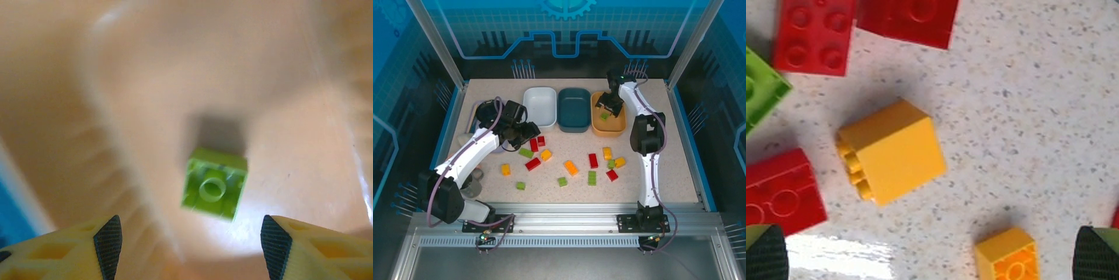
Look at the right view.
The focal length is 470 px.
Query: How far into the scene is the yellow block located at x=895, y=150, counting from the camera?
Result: Approximately 21.6 centimeters
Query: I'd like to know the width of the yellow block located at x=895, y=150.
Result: Approximately 4.3 centimeters
